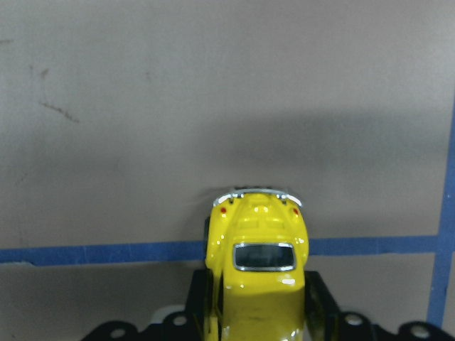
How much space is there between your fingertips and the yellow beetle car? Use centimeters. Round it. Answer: 4 cm
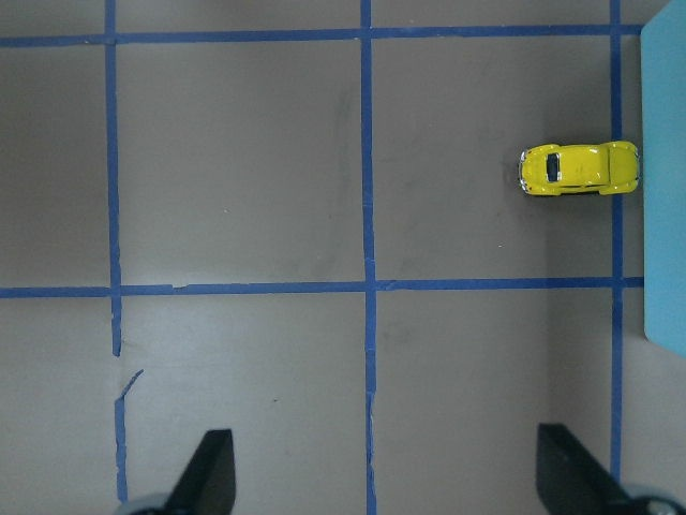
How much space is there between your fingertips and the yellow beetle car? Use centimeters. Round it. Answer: 37 cm
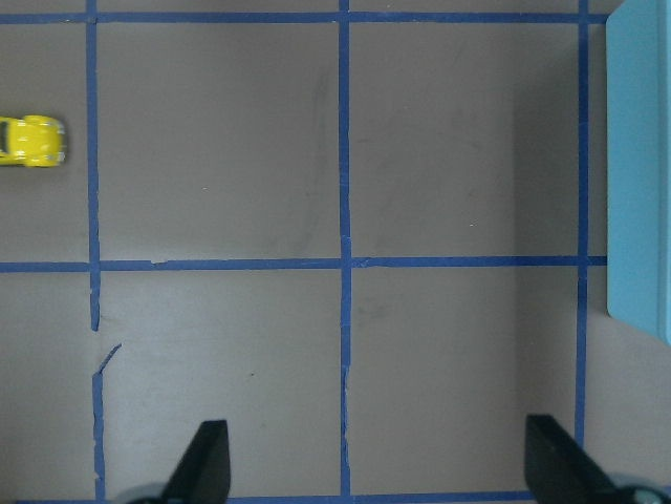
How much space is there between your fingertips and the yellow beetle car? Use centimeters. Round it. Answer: 45 cm
